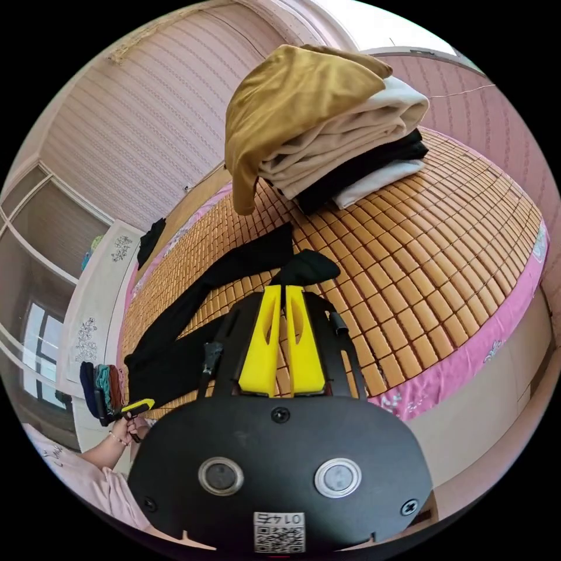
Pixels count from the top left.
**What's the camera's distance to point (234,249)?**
0.366 metres

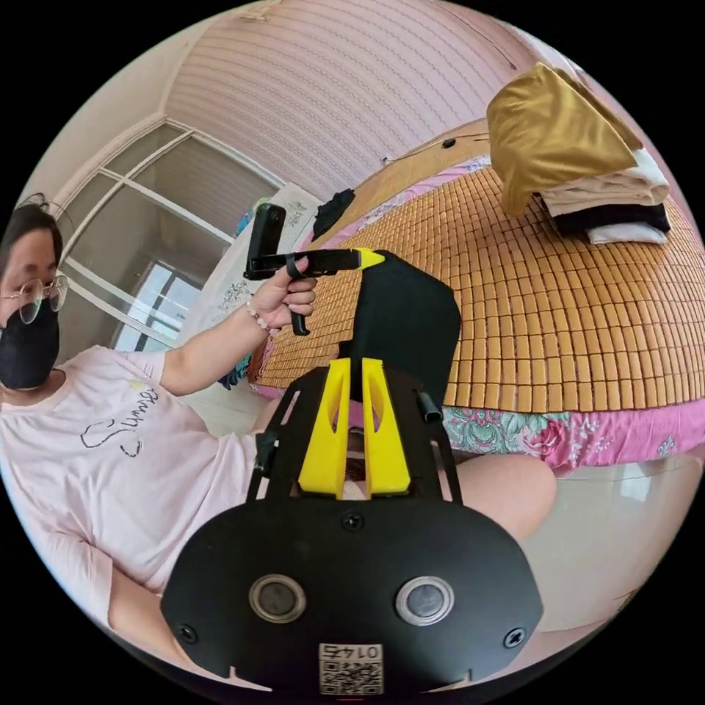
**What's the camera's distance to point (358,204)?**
1.043 metres

